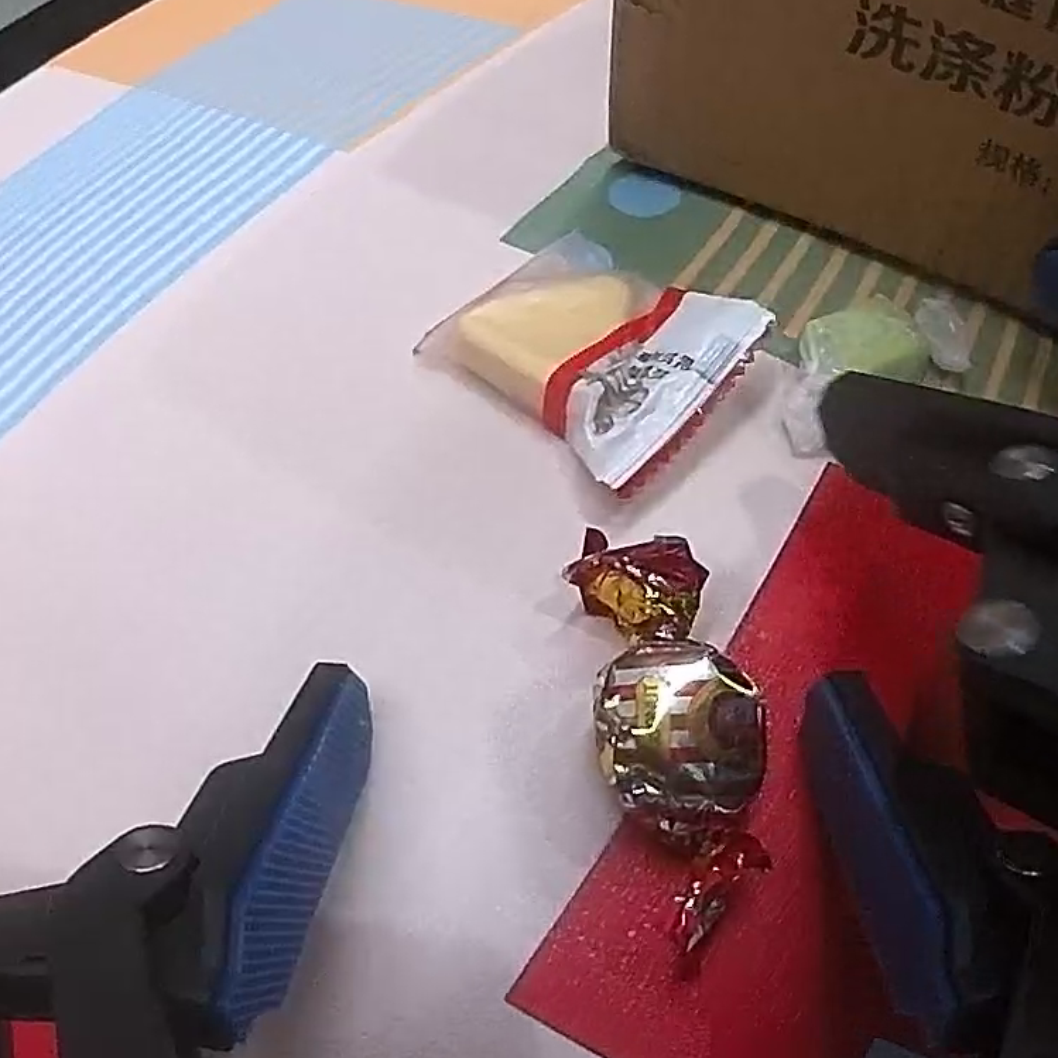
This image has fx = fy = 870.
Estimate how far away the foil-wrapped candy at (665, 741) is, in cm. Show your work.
True size ≈ 2.2 cm
Endpoints: (598, 753), (767, 724)
Size in pixels = sqrt((767 - 598)^2 + (753 - 724)^2) = 171 px
Depth = focal length * true size / size in pixels = 870 * 2.2 / 171 = 11.2 cm
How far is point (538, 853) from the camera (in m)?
0.11
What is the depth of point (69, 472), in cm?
14.9
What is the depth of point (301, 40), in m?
0.26
